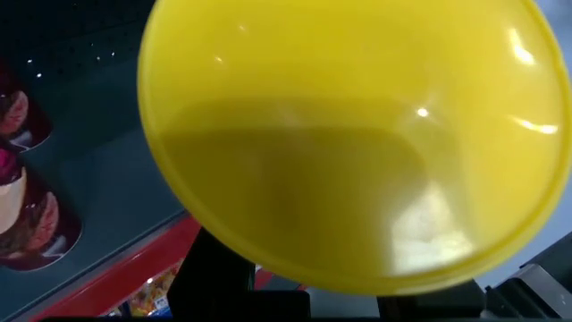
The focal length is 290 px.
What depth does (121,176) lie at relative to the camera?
316 mm

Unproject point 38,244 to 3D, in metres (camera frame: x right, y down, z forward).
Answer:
(-0.197, 0.062, 0.229)

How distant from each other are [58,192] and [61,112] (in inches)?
5.35

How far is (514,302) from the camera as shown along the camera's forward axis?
0.426m

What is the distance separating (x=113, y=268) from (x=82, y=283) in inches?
0.97

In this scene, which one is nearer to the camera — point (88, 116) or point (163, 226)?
point (163, 226)

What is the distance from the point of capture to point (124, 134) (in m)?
0.355

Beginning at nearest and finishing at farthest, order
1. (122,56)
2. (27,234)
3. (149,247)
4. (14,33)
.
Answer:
(27,234) < (149,247) < (14,33) < (122,56)

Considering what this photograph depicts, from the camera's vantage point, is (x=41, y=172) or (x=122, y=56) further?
(x=122, y=56)

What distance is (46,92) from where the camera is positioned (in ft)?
1.287

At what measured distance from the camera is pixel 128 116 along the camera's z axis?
37.7cm

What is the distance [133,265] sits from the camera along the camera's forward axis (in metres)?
0.268

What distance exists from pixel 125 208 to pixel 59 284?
81mm

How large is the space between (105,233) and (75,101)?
8.65 inches

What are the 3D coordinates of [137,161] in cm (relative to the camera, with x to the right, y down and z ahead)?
(-17.1, -0.6, 33.1)

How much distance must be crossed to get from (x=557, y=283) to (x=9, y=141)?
731mm

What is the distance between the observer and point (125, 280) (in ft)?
0.879

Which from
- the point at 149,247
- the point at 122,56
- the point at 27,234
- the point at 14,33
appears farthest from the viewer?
the point at 122,56

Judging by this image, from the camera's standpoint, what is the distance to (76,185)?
30.4 cm

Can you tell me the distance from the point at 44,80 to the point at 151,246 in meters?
0.309

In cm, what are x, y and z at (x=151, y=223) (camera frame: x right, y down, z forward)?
(-13.2, 5.5, 28.4)

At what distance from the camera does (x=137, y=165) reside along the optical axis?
327mm

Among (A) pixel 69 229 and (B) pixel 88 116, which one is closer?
(A) pixel 69 229
